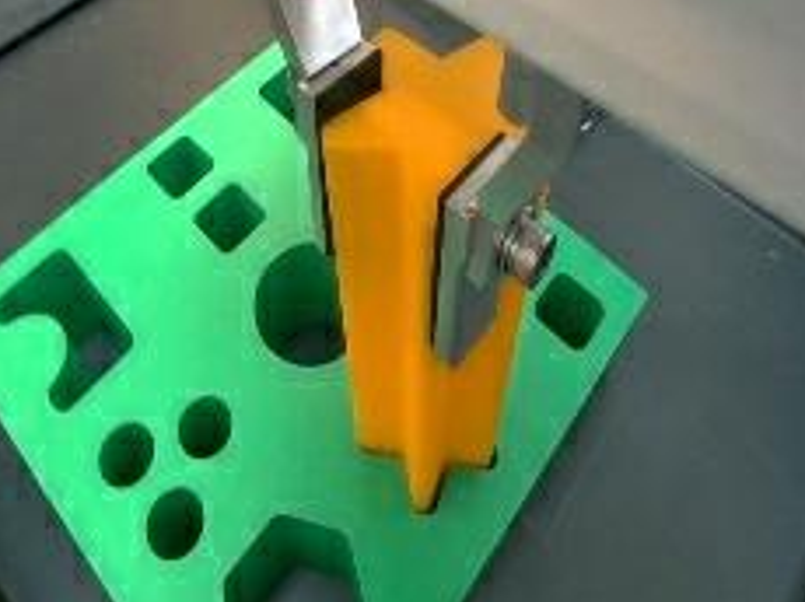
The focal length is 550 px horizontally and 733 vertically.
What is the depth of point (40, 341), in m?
0.241
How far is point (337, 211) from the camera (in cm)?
13.9
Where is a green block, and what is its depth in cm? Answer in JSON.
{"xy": [134, 351], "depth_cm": 24.0}
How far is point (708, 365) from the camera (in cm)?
30.0
